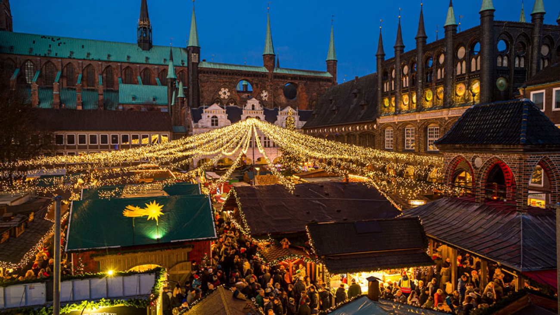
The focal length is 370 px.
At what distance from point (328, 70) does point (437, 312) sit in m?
67.2

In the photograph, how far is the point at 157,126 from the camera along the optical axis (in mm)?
56281

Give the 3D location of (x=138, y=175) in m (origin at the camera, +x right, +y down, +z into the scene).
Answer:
(-11.16, 1.43, 29.05)

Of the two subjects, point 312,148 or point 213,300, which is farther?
point 312,148

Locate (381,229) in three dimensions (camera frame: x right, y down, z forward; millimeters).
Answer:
(3443, 2456, 12500)

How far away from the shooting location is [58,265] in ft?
22.0

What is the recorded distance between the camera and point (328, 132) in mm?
51125

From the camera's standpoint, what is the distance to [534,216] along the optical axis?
11055 millimetres

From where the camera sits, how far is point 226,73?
61125 millimetres

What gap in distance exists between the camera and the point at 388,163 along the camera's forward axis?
113ft

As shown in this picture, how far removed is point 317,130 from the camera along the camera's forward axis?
54406 millimetres

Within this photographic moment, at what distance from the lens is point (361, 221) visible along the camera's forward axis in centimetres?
1258

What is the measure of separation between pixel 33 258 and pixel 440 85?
99.3 ft

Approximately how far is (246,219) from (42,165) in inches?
1374

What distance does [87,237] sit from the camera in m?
13.3

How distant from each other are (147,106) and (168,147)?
3148cm

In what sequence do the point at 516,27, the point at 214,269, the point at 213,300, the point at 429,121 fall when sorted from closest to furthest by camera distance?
the point at 213,300, the point at 214,269, the point at 516,27, the point at 429,121

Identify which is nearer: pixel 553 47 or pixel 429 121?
pixel 553 47

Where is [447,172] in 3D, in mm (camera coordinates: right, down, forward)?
(6446, 563, 14148)

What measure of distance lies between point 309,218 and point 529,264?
304 inches

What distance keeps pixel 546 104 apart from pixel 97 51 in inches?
2719

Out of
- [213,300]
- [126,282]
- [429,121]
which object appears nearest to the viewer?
[213,300]

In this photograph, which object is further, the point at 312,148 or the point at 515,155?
the point at 312,148
